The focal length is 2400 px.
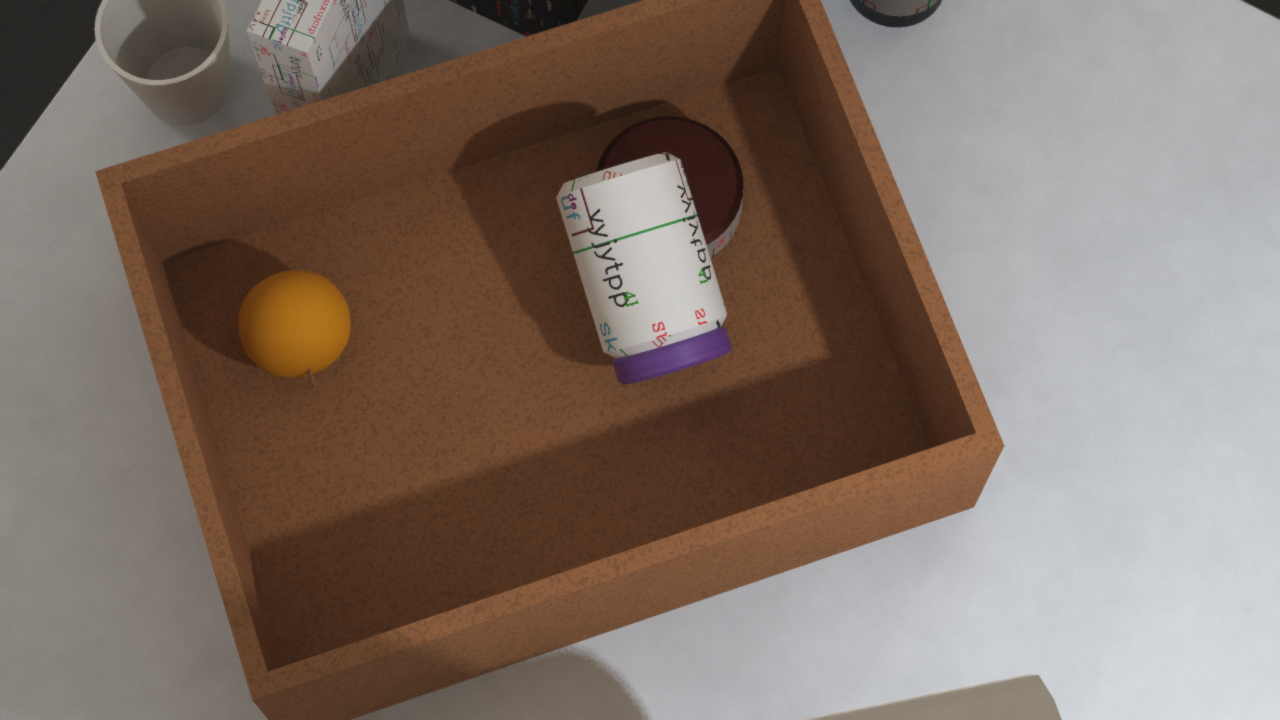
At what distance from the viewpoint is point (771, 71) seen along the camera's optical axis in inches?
56.08

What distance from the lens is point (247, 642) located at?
119.6 centimetres

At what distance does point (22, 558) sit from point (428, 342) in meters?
0.26

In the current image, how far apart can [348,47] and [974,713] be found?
0.77 meters

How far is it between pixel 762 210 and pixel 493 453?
8.37 inches

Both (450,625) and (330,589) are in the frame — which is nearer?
(450,625)

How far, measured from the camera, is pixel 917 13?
4.671ft

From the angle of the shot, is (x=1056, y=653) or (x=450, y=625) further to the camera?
(x=1056, y=653)

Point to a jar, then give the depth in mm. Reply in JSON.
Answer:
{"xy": [645, 267], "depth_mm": 1282}

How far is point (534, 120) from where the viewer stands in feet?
4.52

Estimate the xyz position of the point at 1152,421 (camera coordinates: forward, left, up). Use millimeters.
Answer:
(1358, -290, -35)

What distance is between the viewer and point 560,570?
4.355ft

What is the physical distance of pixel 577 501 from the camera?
52.75 inches

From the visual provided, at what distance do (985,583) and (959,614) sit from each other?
0.91 inches

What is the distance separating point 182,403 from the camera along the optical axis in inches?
48.65

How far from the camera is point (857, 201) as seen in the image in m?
1.33

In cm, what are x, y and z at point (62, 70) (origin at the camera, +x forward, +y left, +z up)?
(223.1, 53.6, 26.9)

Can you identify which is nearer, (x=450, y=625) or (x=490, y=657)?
(x=450, y=625)
